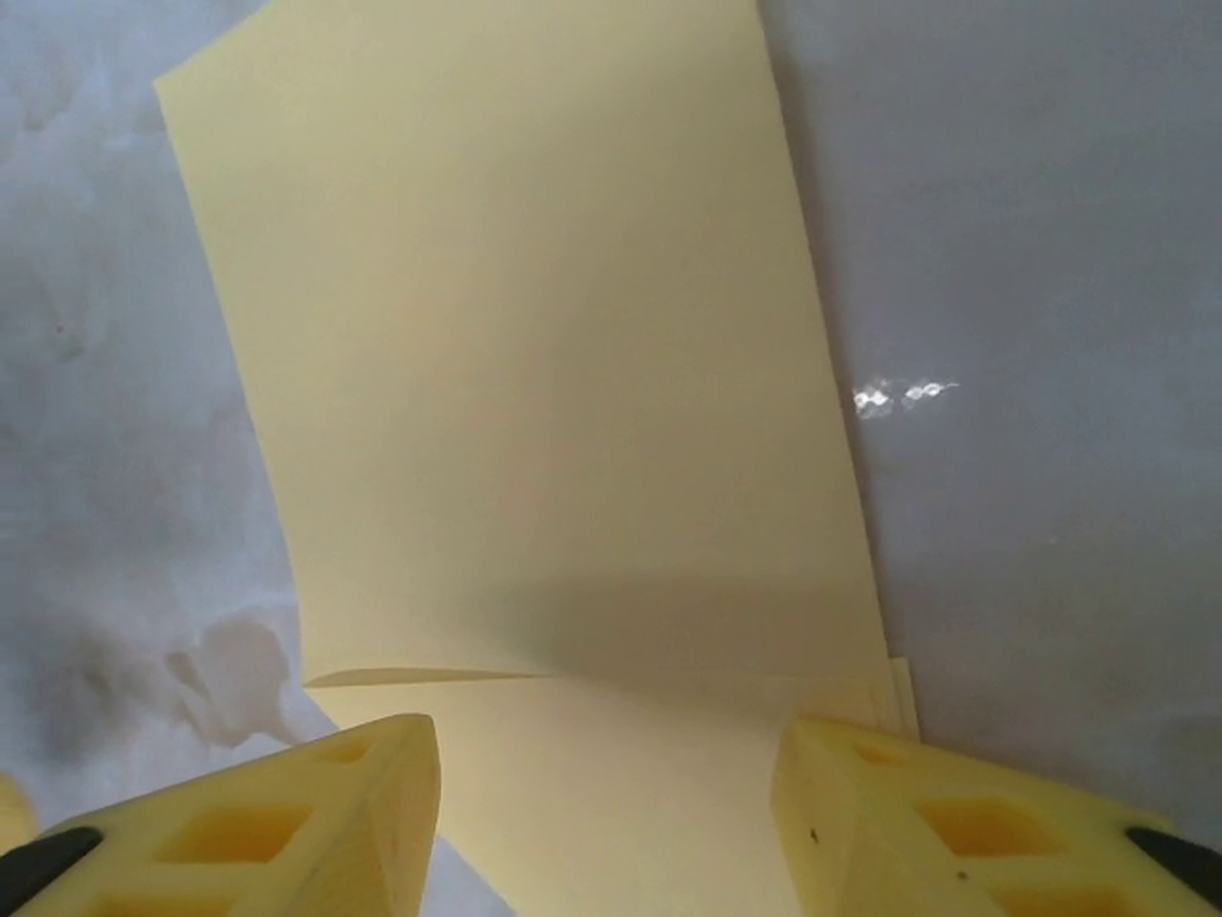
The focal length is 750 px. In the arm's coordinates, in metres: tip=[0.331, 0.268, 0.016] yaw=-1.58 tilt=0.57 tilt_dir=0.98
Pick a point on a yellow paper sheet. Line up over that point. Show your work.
Yellow paper sheet: pixel (503, 234)
Spot straight below the gripper: (648, 719)
Offset right in the picture ≈ -0.021 m
Offset up in the picture ≈ 0.064 m
Picture right, in the arm's axes = (cos(yaw), sin(yaw)) = (cos(-1.58), sin(-1.58)) = (-0.009, -1.000)
Picture up, in the arm's axes = (-sin(yaw), cos(yaw)) = (1.000, -0.009)
Move = offset right × picture right + offset up × picture up = -0.021 × (-0.009, -1.000) + 0.064 × (1.000, -0.009) = (0.064, 0.020) m
Goal = tip + move = (0.331, 0.268) + (0.064, 0.020) = (0.395, 0.288) m
Length of the move = √(0.064² + 0.020²) = 0.067 m
Lined up already (within 0.02 m)? 0.067 ≥ 0.02, so no
